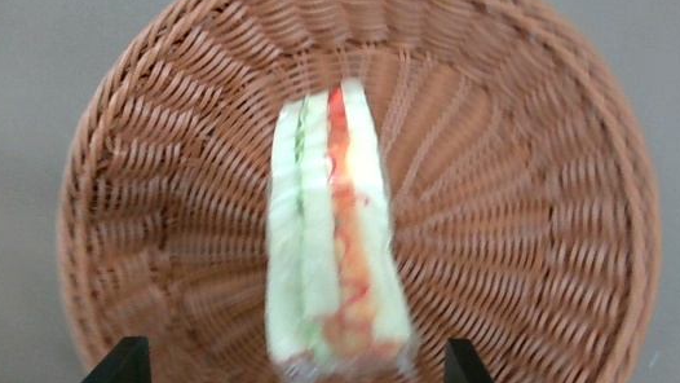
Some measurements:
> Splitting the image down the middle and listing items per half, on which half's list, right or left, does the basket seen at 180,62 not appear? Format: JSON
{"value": "right"}
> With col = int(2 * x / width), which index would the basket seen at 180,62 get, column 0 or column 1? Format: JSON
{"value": "column 0"}
